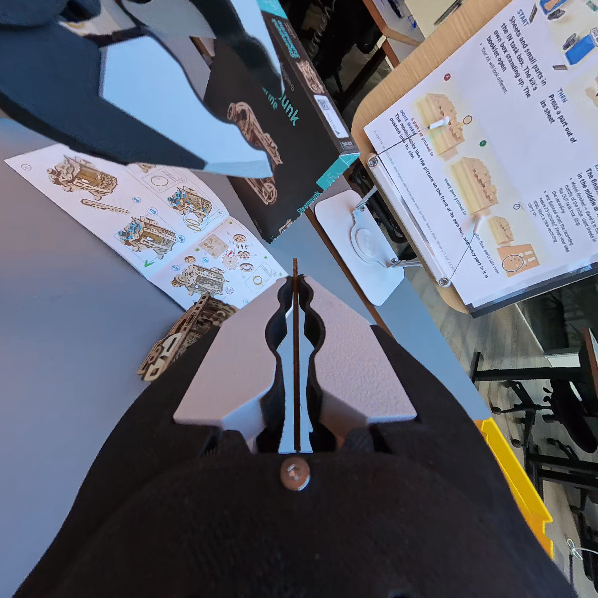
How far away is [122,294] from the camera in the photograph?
249 millimetres

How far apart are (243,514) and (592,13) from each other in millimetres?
462

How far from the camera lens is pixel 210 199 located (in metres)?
0.33

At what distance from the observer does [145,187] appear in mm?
288

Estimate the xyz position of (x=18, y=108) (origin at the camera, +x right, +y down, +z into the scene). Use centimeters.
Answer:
(-6.8, -4.6, 6.0)

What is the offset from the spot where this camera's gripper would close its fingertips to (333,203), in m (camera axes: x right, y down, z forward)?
(0.068, -0.171, 0.334)

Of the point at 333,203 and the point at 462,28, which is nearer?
the point at 462,28

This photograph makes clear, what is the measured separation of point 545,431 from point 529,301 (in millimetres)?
2113

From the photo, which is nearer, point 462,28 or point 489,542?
point 489,542

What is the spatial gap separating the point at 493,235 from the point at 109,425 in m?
0.47

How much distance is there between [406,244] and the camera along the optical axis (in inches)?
88.47

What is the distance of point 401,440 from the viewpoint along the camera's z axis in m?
0.06

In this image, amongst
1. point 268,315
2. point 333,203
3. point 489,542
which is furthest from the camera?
point 333,203

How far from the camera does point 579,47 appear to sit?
0.25m

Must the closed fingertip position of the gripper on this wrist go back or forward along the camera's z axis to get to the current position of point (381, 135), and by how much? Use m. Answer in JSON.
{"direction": "forward", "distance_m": 0.174}

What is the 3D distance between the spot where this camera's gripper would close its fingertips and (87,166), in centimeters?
27.7

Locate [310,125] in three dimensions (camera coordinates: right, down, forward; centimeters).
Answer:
(1.1, -16.6, 24.1)

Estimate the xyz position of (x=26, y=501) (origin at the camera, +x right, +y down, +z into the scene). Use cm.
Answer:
(-19.4, 14.4, 17.8)

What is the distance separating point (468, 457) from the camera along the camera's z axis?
0.185 feet

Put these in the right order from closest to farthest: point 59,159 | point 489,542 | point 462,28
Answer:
point 489,542, point 59,159, point 462,28

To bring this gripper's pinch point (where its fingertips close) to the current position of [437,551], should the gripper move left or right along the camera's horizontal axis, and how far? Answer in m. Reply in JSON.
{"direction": "right", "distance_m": 0.024}

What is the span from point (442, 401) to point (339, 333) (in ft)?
0.12

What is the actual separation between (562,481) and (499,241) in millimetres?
3243

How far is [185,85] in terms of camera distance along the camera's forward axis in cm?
9.0

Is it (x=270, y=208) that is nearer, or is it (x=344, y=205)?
(x=270, y=208)

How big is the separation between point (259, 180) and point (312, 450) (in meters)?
0.35

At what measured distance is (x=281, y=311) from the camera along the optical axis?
0.11 m
